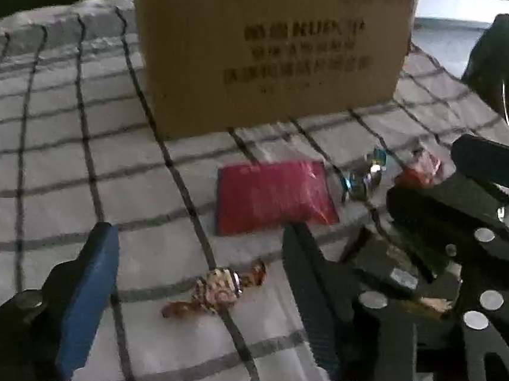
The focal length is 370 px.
If claim one is that the large cardboard box seen at (262,22) is narrower than the red snack packet seen at (258,198) and claim two is that the large cardboard box seen at (262,22) is wider than the red snack packet seen at (258,198), which is mistaken, claim two or claim one?
Options: claim one | claim two
claim one
A case fits the red snack packet seen at (258,198) snugly. Would there be room to spare if the large cardboard box seen at (262,22) were put in it instead?
Options: no | yes
no
